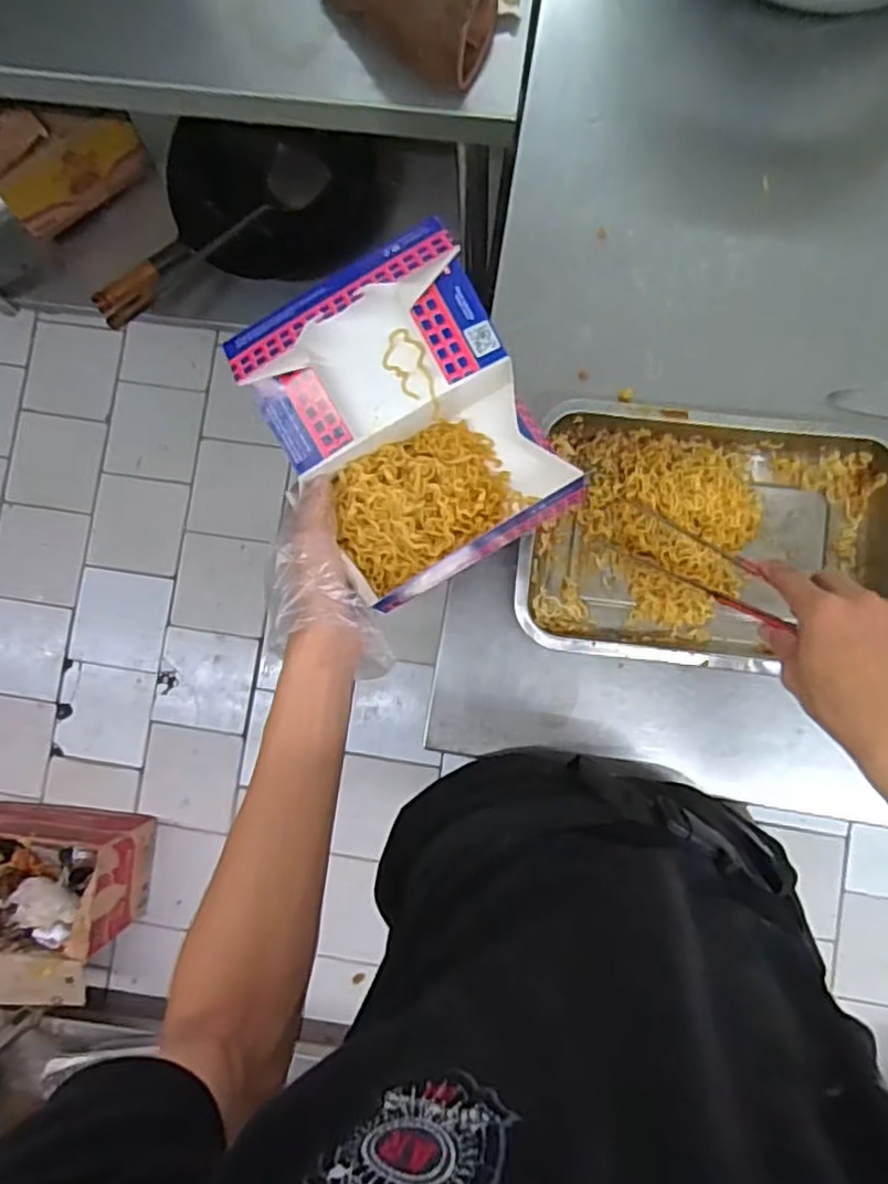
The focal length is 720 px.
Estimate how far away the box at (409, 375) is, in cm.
52.6
